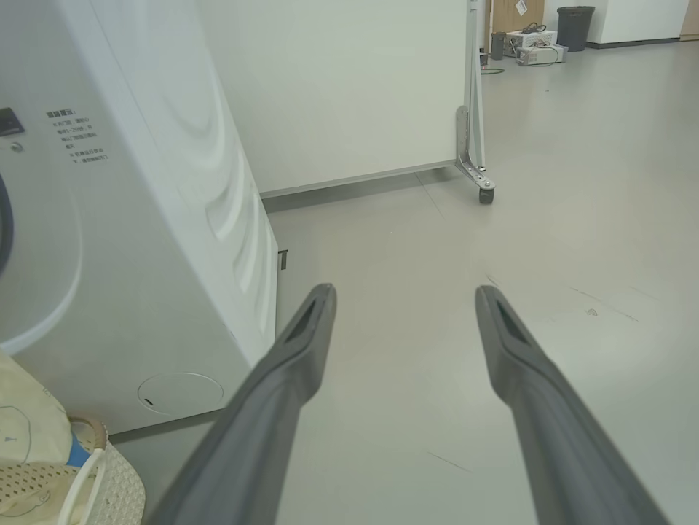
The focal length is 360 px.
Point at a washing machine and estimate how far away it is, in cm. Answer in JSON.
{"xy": [102, 246], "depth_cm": 33.8}
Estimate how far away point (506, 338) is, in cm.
8.4
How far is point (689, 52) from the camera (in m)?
2.438
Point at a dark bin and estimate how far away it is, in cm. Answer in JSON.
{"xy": [574, 35], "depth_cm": 261.2}
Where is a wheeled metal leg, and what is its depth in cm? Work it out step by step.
Position in the image: (464, 165)
Edge pixels: (455, 119), (485, 203)
Size in pixels = √((485 - 455)² + (203 - 119)²) = 89 px
Physical size ≈ 25.5 cm
Depth = focal length · physical size / size in pixels = 360 · 25.5 / 89 = 103.1 cm
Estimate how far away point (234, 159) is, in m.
0.623
